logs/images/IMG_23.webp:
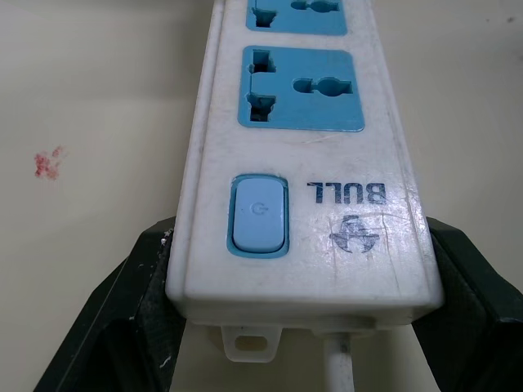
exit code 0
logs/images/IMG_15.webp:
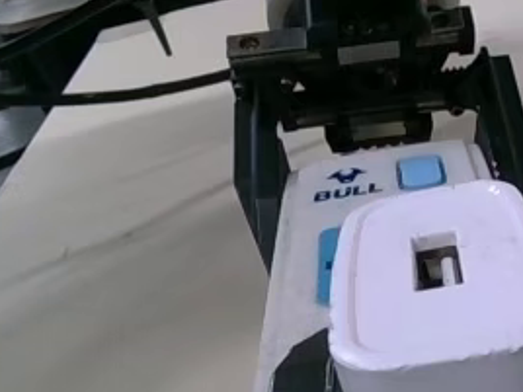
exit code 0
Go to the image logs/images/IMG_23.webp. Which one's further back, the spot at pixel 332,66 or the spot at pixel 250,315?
The spot at pixel 332,66.
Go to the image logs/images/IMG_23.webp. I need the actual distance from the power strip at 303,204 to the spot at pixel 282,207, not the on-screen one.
Around 0.2 inches.
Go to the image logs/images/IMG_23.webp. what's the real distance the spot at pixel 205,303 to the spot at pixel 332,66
Around 2.9 inches.
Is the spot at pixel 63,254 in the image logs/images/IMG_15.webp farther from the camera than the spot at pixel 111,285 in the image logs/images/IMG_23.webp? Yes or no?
Yes.
